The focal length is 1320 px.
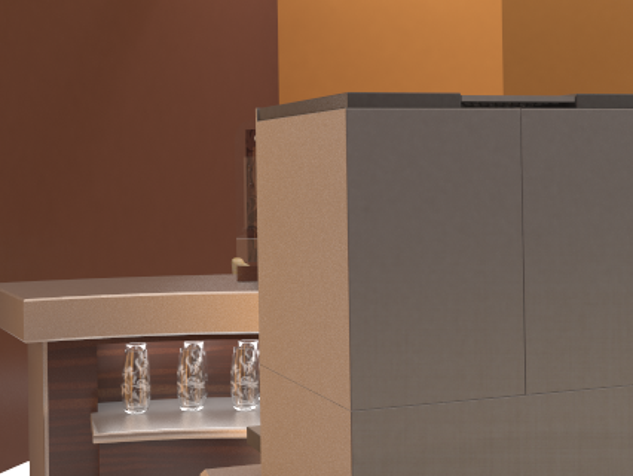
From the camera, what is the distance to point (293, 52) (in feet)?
27.4

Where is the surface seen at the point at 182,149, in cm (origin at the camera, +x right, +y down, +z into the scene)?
(-74, -50, 742)

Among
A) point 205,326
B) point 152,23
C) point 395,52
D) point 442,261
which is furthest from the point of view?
point 395,52

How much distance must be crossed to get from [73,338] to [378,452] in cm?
229

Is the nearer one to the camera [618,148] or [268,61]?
[618,148]

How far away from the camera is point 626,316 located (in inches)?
38.8

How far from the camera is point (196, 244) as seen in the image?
7583 millimetres

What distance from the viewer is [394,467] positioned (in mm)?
937

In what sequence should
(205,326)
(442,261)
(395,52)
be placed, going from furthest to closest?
1. (395,52)
2. (205,326)
3. (442,261)

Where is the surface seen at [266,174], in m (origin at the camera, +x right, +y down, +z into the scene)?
(-0.04, -0.05, 1.12)

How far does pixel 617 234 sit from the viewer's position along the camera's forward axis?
38.7 inches

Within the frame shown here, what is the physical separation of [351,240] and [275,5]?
760 cm

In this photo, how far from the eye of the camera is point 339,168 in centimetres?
93

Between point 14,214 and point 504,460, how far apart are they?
523cm

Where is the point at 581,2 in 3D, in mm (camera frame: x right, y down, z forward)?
(1530, -1360, 7454)

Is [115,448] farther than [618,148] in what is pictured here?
Yes

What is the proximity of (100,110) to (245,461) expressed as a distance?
399 cm

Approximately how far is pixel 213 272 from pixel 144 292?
456 cm

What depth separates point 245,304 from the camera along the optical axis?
3.16 metres

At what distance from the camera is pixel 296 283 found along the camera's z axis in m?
1.04

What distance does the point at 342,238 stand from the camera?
3.05 feet

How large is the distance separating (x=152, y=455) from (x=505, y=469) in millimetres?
2095

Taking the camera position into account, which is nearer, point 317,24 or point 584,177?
point 584,177
